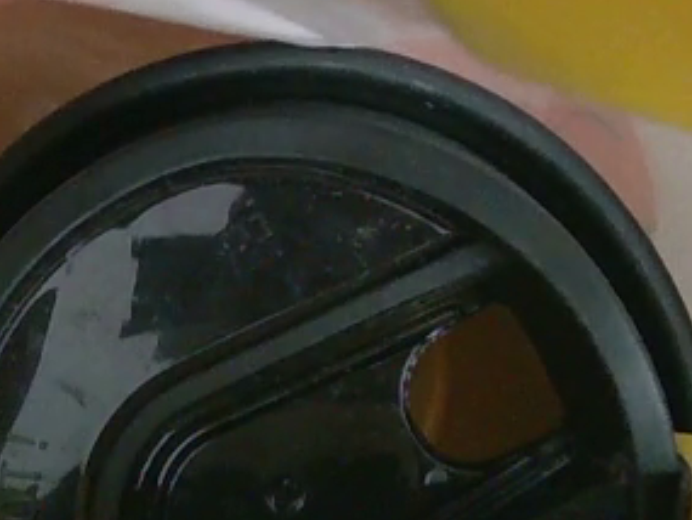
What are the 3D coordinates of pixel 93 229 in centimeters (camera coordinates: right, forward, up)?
(-2.3, 8.6, 0.3)

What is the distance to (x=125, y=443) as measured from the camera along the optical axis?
0.085 meters

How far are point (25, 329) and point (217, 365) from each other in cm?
1.8

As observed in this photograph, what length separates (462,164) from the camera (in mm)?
89

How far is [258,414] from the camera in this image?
0.088 meters

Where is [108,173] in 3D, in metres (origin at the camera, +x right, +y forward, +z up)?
(-0.022, 0.085, 0.008)

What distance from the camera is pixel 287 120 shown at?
0.087m

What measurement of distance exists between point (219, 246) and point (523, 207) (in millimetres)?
28

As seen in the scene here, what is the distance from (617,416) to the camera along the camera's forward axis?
8.8 cm

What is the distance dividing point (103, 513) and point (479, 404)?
3.5 centimetres

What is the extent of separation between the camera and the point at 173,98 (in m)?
0.094

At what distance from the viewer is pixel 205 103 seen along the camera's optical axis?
95mm

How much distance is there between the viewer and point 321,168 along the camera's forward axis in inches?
3.45

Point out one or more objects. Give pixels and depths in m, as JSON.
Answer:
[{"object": "takeout coffee", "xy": [287, 433], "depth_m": 0.089}]
